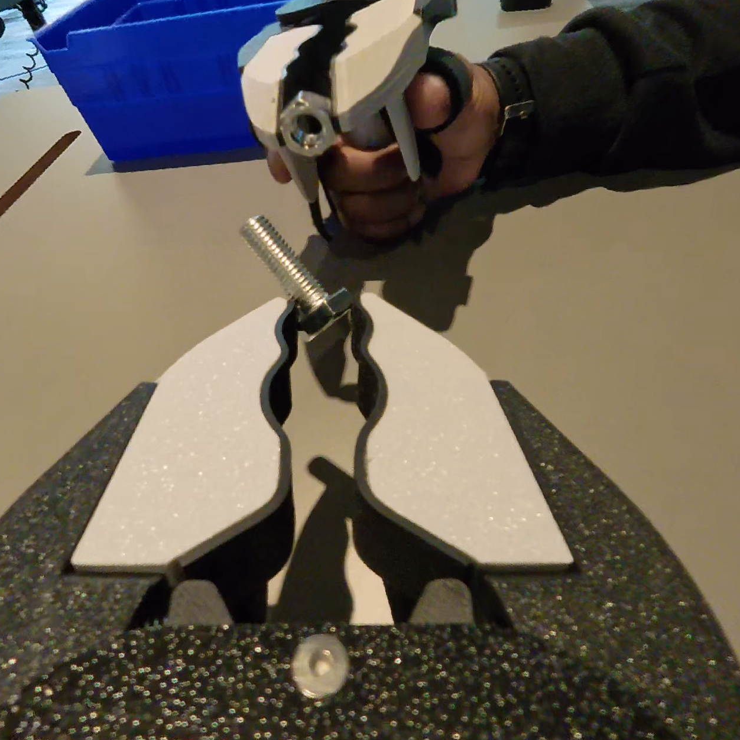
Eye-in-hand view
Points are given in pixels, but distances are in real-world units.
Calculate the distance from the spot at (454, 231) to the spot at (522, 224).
The actual distance between the spot at (454, 231) and the spot at (522, 224) is close to 1.6 inches.
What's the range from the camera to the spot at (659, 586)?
The distance between the lens and the spot at (659, 586) is 2.7 inches.
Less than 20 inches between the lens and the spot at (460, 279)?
yes
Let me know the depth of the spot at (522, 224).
The estimated depth of the spot at (522, 224) from the camera is 11.6 inches.
